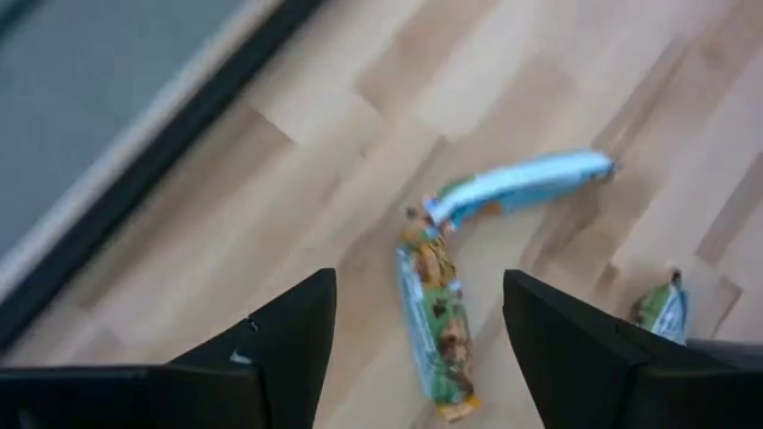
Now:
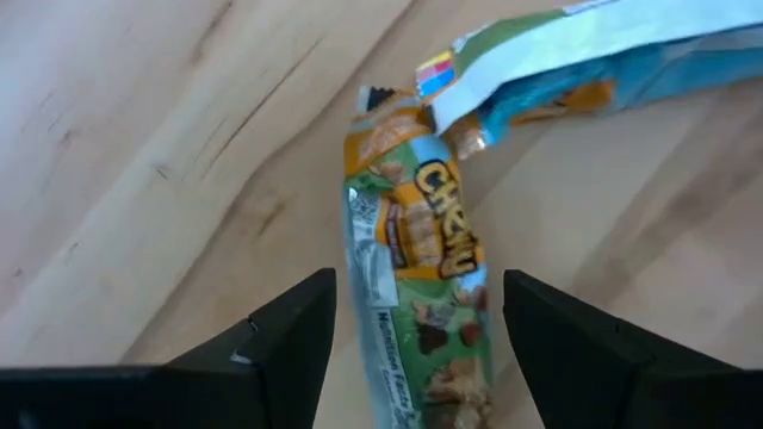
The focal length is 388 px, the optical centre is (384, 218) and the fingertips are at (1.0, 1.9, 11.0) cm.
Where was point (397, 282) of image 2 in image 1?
[422, 288]
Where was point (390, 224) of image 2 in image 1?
[418, 263]
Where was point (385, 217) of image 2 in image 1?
[416, 259]
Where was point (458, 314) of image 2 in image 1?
[450, 300]
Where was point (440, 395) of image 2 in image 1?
[446, 337]
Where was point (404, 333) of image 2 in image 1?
[427, 309]
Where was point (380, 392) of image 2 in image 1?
[417, 343]
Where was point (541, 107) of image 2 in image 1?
[473, 215]
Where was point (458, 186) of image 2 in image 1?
[445, 247]
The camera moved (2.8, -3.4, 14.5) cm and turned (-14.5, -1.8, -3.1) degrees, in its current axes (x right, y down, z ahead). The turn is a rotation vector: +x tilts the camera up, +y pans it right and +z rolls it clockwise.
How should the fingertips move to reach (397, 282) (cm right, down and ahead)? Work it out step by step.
Same point in image 1: (422, 288)
Lens distortion: small
Without the rotation = (422, 288) rotated by (14.5, 1.8, 3.1) degrees = (433, 191)
Parallax in y = 191 - 282 = -91 px
Pixels from centre = 191 - 218 = -27 px
Depth = (focal length * move down - pixels from centre * move ahead) / parallax = (388 * (-3.4) - (-27) * 14.5) / (-91) = (-1319.2 - (-391.5)) / (-91) = -927.7 / (-91) = 10.2 cm
Right of the camera = (x - centre x) * depth / focal length = (397 - 384) * 10.2 / 388 = 0.3 cm
Down from the camera = (y - centre y) * depth / focal length = (282 - 218) * 10.2 / 388 = 1.7 cm
From the fingertips = (right, down, depth) - fingertips = (0.3, 1.7, 10.2) - (1.0, 1.9, 11.0) = (-0.7, -0.2, -0.8) cm
Between the fingers? yes
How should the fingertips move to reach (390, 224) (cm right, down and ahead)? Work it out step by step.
Same point in image 1: (418, 263)
Lens distortion: small
Without the rotation = (418, 263) rotated by (14.5, 1.8, 3.1) degrees = (431, 166)
Parallax in y = 166 - 224 = -58 px
Pixels from centre = 166 - 218 = -52 px
Depth = (focal length * move down - pixels from centre * move ahead) / parallax = (388 * (-3.4) - (-52) * 14.5) / (-58) = (-1319.2 - (-754)) / (-58) = -565.2 / (-58) = 9.7 cm
Right of the camera = (x - centre x) * depth / focal length = (390 - 384) * 9.7 / 388 = 0.1 cm
Down from the camera = (y - centre y) * depth / focal length = (224 - 218) * 9.7 / 388 = 0.1 cm
From the fingertips = (right, down, depth) - fingertips = (0.1, 0.1, 9.7) - (1.0, 1.9, 11.0) = (-0.9, -1.8, -1.3) cm
Between the fingers? no
